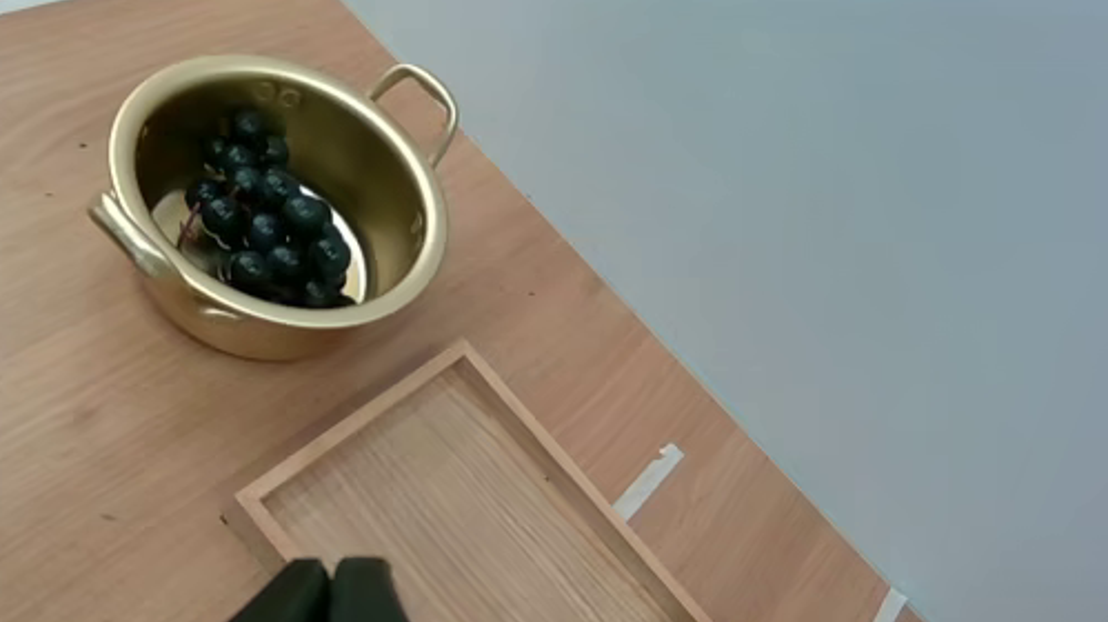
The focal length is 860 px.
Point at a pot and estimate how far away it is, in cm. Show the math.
Location: (351, 154)
Edges: (262, 359), (279, 62)
Apparent span = √((279 - 262)² + (359 - 62)²) = 297 px
Real span ≈ 15.9 cm
Depth = focal length × real span / apparent span = 860 × 15.9 / 297 = 46.0 cm
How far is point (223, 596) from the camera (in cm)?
37.2
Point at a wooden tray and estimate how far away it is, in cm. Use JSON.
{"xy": [534, 594], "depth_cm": 42.5}
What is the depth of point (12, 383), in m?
0.381
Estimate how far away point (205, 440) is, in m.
0.405
